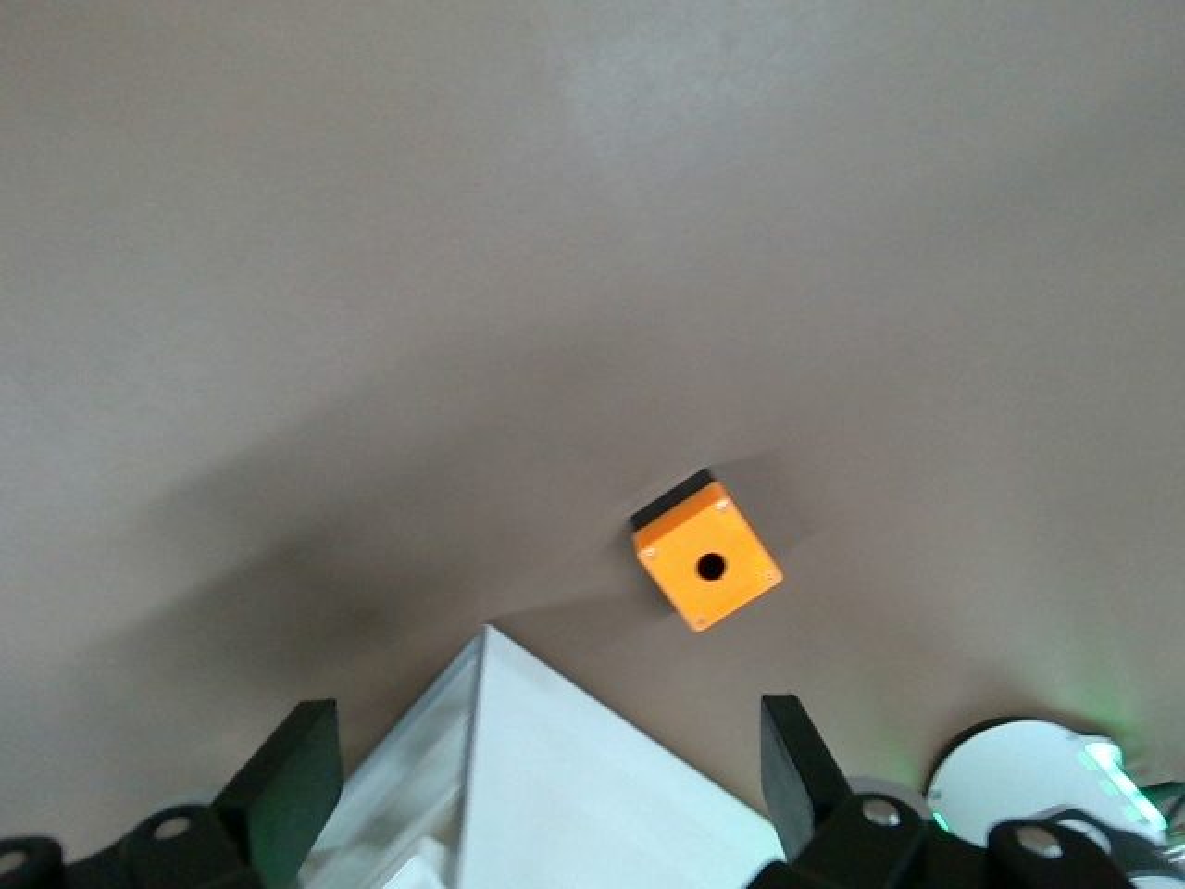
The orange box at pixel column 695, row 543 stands 6.1 centimeters high.
